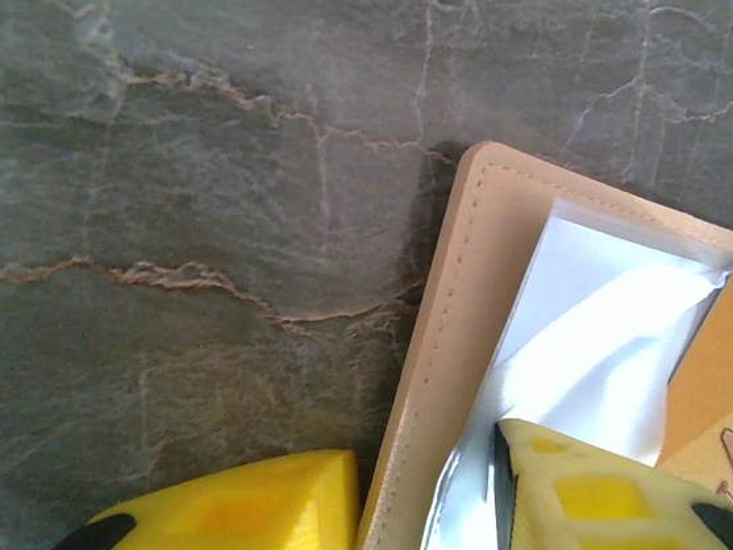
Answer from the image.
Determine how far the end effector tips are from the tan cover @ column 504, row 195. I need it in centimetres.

4.7 cm

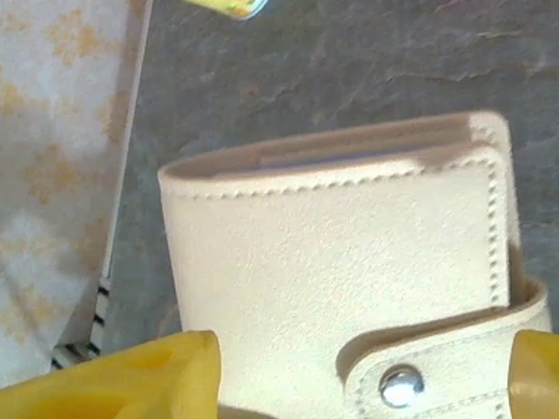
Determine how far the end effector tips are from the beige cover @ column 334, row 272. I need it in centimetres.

2.9 cm

